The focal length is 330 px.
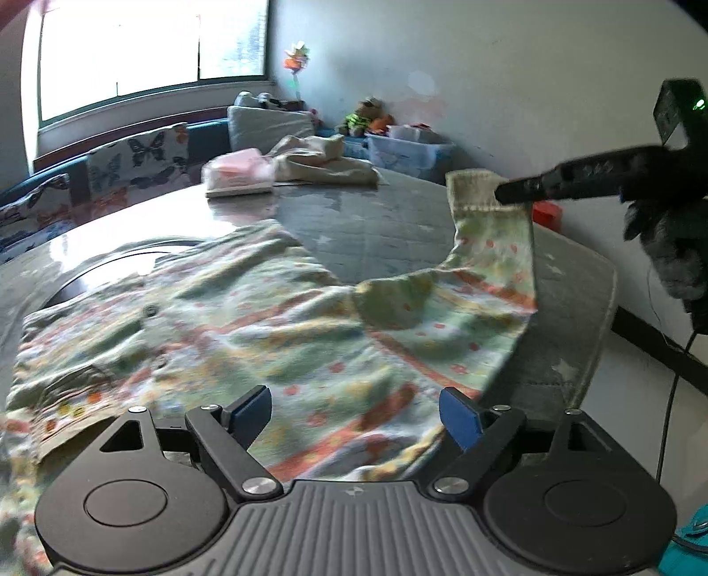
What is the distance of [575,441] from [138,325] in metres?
0.301

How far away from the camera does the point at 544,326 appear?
273 mm

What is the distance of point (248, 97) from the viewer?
179.4cm

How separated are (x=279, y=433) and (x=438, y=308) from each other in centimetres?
17.0

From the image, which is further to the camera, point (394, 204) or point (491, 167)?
point (491, 167)

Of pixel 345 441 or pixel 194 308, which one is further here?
pixel 194 308

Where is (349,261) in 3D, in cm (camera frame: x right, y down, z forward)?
(-0.8, -5.2, 34.2)

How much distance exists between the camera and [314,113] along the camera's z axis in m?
2.214

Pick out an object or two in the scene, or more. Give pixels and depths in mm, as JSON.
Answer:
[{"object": "folded pink cloth", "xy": [236, 175], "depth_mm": 500}, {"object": "beige garment", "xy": [323, 162], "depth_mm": 608}]

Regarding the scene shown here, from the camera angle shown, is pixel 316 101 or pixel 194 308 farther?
pixel 316 101

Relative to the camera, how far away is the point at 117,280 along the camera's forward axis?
29.5 centimetres

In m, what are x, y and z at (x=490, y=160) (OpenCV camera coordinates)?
(0.720, -0.817, 1.551)

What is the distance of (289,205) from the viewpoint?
1.566 feet

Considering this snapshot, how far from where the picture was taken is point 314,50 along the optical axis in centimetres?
196.4

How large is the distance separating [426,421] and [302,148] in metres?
0.638

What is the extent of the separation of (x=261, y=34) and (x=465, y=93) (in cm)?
214.1

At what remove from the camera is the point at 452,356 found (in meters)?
0.232

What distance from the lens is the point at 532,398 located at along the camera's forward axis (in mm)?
205
